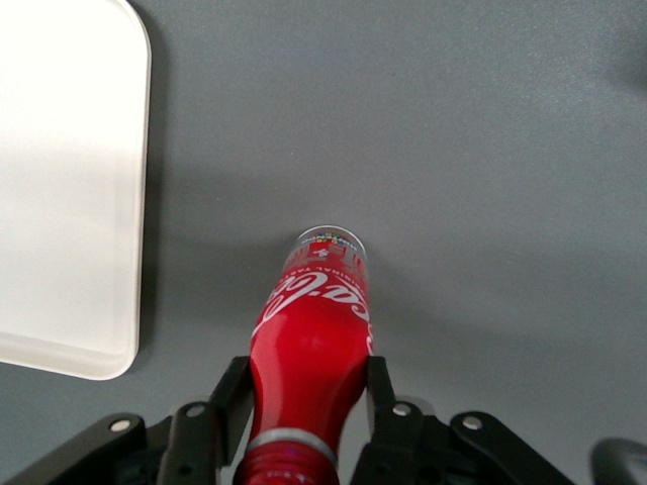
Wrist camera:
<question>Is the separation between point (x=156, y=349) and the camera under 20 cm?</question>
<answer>no</answer>
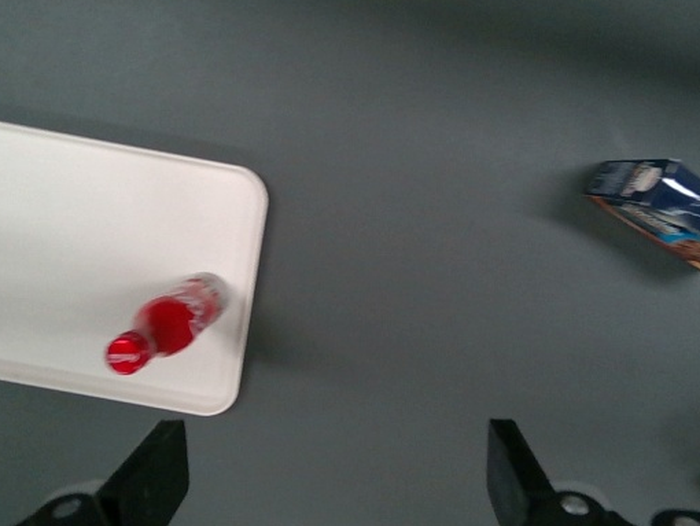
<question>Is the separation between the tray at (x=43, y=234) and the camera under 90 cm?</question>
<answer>yes</answer>
